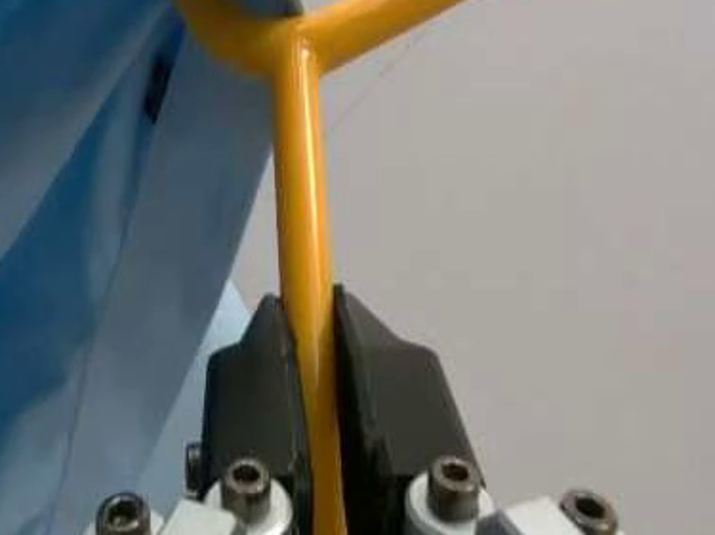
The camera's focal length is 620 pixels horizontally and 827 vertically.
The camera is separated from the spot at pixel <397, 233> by 63 centimeters.
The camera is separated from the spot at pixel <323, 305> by 12 centimeters.
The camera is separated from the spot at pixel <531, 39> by 65 centimeters.
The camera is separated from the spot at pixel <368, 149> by 65 centimeters.
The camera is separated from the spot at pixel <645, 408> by 58 centimeters.
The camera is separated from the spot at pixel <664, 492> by 57 centimeters.
